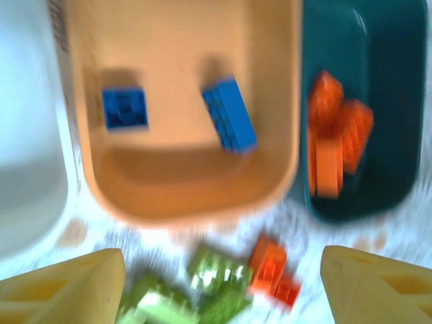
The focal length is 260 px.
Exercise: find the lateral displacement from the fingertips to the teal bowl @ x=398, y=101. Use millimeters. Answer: right 206
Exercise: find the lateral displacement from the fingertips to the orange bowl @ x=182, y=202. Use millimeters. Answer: left 32
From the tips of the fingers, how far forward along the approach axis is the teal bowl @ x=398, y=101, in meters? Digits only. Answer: 0.234
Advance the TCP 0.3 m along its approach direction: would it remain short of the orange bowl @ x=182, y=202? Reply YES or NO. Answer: NO
